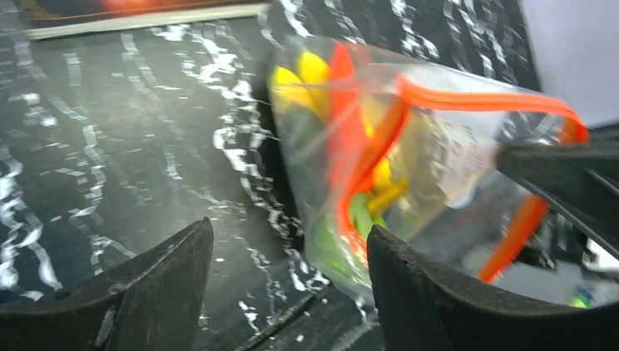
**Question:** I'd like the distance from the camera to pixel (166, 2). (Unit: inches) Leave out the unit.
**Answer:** 12.3

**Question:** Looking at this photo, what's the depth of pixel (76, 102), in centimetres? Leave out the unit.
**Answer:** 29.7

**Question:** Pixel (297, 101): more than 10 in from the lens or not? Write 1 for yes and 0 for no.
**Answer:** 1

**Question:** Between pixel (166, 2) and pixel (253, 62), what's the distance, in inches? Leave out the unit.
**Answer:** 3.8

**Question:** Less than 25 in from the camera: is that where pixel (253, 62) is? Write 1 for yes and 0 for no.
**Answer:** 1

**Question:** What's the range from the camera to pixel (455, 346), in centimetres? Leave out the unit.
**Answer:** 6.6

